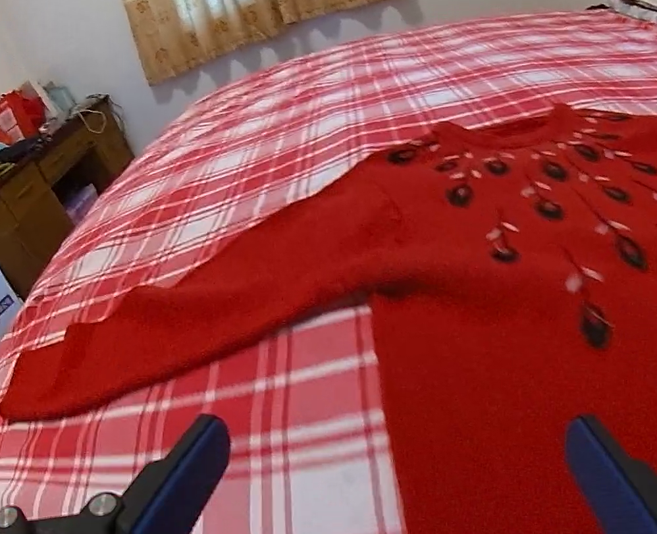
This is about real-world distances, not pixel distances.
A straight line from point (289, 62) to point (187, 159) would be 740 mm long.
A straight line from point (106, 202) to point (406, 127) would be 565 mm long.
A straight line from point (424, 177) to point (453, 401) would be 234 mm long.
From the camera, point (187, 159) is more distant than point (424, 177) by 326 mm.
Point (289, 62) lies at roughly 1234 mm from the camera.
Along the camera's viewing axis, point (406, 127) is 483 mm out.
